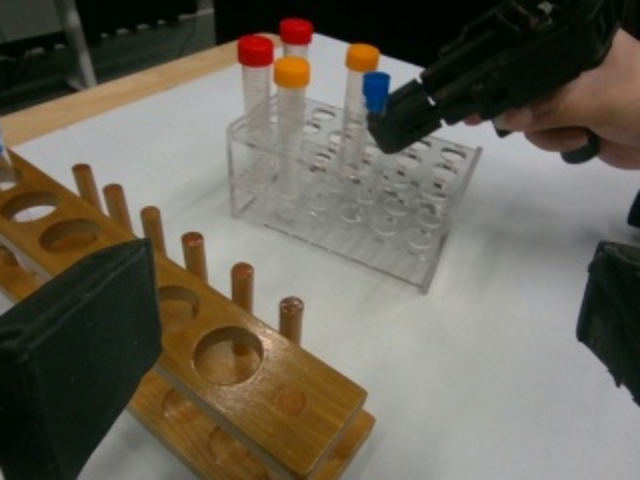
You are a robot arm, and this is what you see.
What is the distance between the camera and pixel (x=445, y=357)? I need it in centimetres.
25 cm

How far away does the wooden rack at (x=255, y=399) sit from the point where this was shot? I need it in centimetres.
14 cm

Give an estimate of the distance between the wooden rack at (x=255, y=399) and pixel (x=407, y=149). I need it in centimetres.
20 cm

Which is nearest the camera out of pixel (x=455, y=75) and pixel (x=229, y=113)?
pixel (x=455, y=75)

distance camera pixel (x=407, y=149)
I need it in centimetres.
29 cm

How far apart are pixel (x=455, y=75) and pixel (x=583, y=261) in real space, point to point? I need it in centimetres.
17 cm

